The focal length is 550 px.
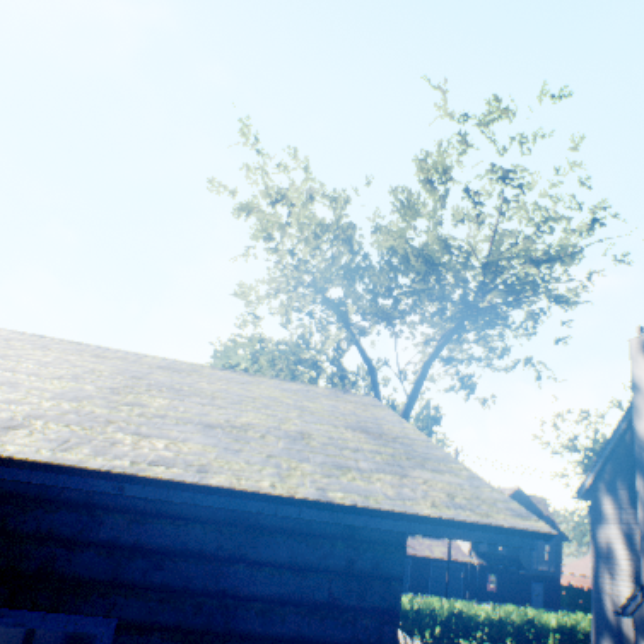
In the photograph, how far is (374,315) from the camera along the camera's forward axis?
22.8m

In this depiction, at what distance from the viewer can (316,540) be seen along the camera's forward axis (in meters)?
4.47

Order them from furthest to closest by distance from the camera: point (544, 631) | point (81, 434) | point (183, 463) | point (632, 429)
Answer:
point (544, 631) > point (632, 429) > point (81, 434) > point (183, 463)

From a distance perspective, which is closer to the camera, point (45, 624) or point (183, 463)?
point (183, 463)

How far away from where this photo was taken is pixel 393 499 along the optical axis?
355cm

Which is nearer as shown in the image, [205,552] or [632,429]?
[205,552]

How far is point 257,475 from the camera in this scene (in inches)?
141

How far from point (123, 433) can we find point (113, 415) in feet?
1.84

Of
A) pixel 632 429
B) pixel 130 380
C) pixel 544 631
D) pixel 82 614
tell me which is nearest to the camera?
pixel 82 614

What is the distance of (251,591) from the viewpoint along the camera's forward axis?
4.30 metres

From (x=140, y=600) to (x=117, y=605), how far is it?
6.2 inches

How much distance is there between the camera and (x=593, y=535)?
19.8 m

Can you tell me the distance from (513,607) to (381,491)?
29.6 m

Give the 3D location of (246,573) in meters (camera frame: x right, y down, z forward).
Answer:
(-0.55, 1.94, 4.34)

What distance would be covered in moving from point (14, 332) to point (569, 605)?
6309cm

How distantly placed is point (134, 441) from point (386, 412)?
4.83m

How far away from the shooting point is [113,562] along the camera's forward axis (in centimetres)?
426

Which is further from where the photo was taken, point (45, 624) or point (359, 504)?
point (45, 624)

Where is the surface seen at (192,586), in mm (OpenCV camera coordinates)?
(-935, 1982, 4264)

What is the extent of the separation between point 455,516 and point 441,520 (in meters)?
0.09

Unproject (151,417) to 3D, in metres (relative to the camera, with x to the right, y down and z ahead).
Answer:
(-1.39, 0.80, 4.80)

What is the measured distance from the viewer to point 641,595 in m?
15.9

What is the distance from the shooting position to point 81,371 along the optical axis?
6687mm
